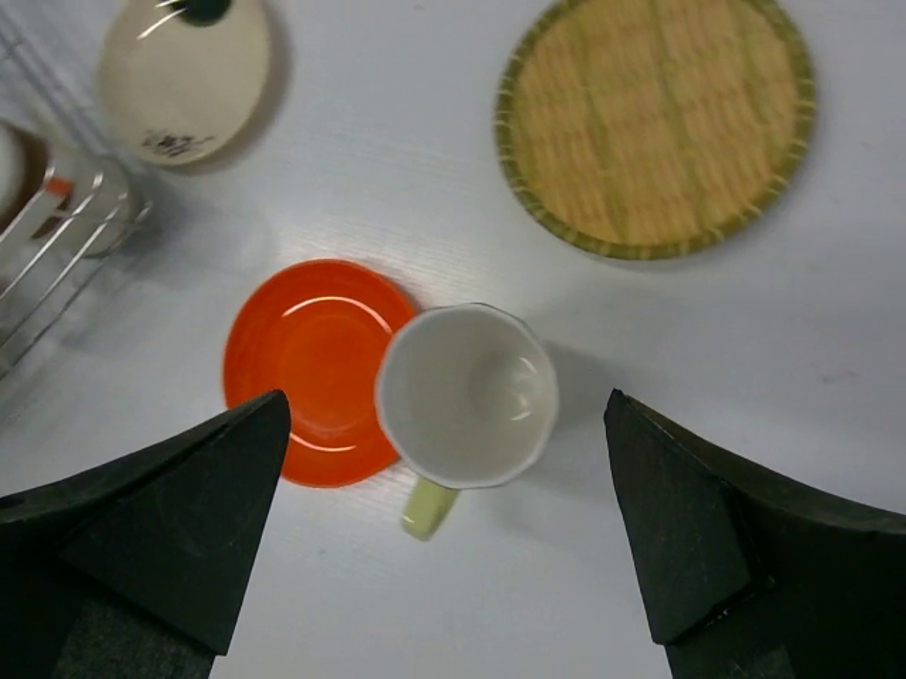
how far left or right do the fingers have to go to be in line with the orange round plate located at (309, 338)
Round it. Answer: Around 10 cm to the left.
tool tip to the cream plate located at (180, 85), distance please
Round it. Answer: 41 cm, roughly.
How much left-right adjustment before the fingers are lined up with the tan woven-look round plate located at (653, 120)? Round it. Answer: Approximately 12 cm to the right.
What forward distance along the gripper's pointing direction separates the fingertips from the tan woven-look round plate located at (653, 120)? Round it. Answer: Still 23 cm.
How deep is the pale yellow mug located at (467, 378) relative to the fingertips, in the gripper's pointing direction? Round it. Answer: 11 cm in the pointing direction.
